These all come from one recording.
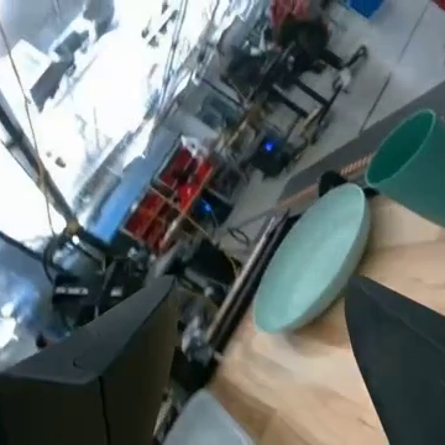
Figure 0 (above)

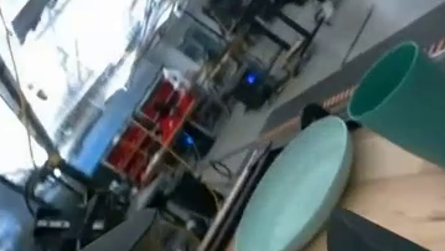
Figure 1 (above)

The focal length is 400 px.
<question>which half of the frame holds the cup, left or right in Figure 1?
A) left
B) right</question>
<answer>B</answer>
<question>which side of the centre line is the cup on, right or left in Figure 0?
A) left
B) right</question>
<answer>B</answer>
